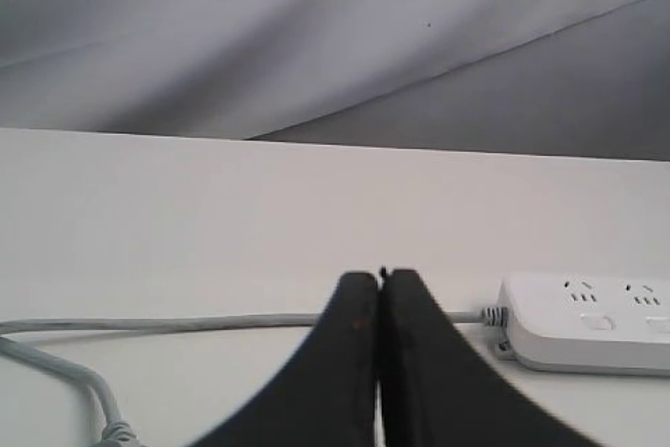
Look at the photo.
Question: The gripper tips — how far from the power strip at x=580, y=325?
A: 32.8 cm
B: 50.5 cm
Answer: A

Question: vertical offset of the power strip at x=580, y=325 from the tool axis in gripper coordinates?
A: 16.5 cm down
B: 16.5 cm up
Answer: A

